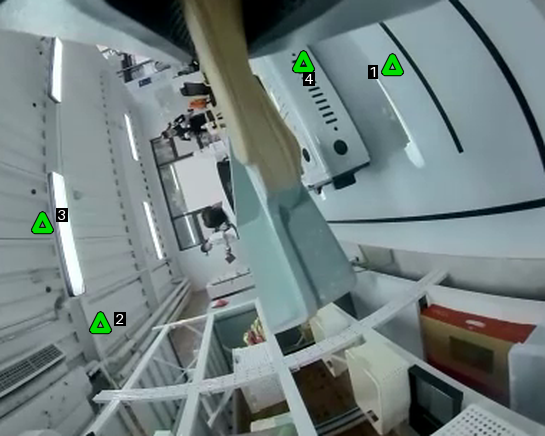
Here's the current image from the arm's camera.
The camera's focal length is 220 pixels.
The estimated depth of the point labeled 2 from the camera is 2.24 metres.
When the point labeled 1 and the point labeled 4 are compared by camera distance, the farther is the point labeled 4.
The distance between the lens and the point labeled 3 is 1.51 metres.
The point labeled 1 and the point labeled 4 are 0.14 metres apart.
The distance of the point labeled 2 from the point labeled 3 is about 1.51 metres.
